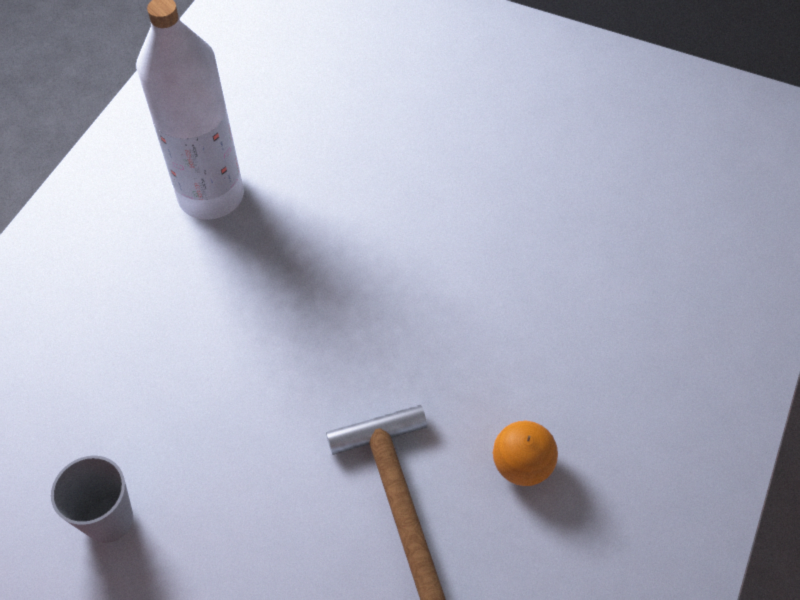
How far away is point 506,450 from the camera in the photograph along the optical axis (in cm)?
105.7

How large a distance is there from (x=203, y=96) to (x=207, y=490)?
437 millimetres

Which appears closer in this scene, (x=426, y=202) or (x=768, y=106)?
(x=426, y=202)

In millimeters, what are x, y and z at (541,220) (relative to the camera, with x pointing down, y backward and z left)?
(-102, -1291, -182)

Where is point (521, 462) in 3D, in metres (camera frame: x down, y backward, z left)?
(0.170, -1.049, -0.127)

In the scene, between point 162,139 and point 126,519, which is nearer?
point 126,519

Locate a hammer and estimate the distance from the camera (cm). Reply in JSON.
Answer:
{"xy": [395, 486], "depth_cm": 106.9}

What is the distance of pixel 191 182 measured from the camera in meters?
1.233

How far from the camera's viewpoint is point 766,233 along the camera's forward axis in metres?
1.278

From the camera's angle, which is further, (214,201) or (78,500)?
(214,201)

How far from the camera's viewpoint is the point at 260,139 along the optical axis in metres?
1.369

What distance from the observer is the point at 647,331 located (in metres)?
1.201

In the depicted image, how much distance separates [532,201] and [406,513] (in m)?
0.466

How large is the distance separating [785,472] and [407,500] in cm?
117.2

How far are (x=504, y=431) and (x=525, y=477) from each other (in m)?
0.054

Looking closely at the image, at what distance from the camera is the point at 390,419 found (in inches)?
43.73

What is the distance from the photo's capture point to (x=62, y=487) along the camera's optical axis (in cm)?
102.2

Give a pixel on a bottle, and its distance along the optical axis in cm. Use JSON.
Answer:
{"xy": [189, 115], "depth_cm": 113.6}

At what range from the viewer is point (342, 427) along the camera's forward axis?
1110 millimetres
